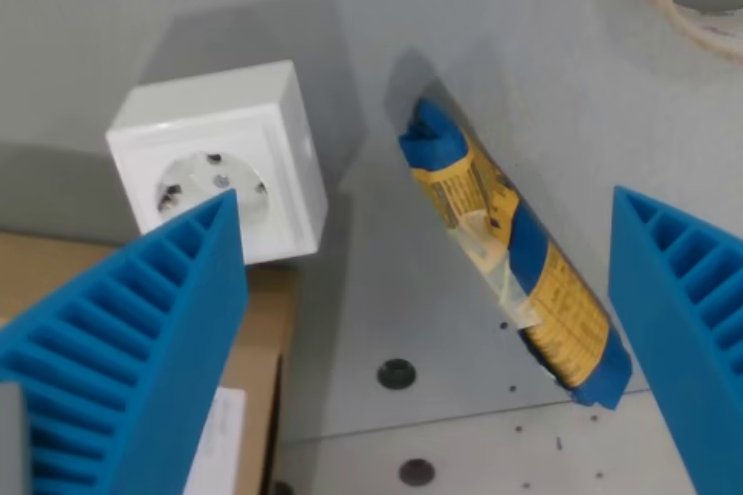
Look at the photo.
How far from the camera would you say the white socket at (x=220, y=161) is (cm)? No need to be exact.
The white socket at (x=220, y=161) sits about 33 centimeters away.
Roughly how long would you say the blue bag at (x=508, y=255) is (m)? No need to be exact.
around 0.15 meters
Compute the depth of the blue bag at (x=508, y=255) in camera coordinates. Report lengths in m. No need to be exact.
0.36 meters from the camera.
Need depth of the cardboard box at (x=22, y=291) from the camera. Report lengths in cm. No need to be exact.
Close to 35 centimeters.
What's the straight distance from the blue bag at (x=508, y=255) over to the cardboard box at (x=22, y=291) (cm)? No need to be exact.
Roughly 18 centimeters in a straight line.
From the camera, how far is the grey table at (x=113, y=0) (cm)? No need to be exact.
The camera is 34 centimeters from the grey table at (x=113, y=0).
